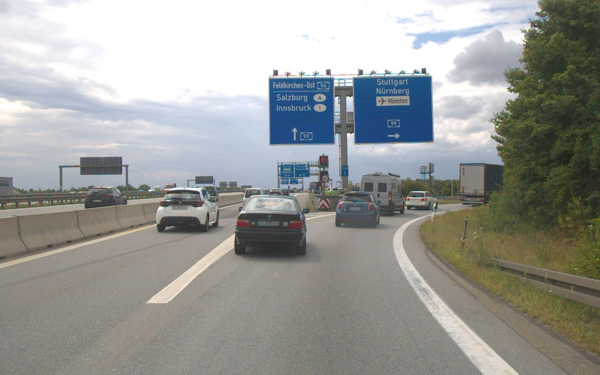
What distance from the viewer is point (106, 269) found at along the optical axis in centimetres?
1058

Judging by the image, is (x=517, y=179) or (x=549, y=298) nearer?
(x=549, y=298)

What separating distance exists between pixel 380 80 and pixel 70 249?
38.8 metres

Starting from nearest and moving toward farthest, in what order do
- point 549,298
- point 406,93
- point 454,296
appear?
point 549,298 < point 454,296 < point 406,93

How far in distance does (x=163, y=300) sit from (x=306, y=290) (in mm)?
2169

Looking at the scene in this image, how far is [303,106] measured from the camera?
1917 inches

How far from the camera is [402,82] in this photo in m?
49.0

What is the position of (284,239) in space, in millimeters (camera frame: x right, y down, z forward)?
(-323, 1071, 11985)

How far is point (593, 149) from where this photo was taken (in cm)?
1704

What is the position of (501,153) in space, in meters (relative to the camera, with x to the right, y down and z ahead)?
(8.09, -1.32, 22.33)

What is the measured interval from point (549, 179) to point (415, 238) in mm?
4672

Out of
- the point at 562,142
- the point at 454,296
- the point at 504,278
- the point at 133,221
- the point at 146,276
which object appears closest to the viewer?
the point at 454,296

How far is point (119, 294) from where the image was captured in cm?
804

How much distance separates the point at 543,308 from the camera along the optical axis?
7.02 m

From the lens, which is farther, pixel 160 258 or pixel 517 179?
pixel 517 179

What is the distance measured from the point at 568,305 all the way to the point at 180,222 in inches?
522

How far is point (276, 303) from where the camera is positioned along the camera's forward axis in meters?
7.54

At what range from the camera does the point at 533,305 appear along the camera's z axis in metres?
7.15

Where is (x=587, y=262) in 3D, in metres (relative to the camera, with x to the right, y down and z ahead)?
(6.24, 1.56, 12.10)

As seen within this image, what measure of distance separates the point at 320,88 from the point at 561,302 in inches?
1691

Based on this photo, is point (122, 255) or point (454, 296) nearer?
point (454, 296)

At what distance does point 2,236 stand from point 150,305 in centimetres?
636

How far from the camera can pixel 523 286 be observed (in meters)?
8.22
